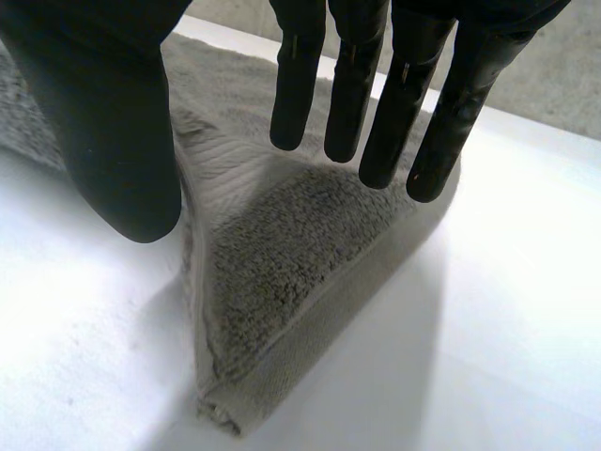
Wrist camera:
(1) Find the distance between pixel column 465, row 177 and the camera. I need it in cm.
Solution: ~38.1cm
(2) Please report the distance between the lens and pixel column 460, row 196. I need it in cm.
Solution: ~34.7cm
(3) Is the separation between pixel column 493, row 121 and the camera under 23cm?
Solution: No
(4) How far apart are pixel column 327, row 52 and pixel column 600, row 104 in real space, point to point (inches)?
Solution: ~16.3in
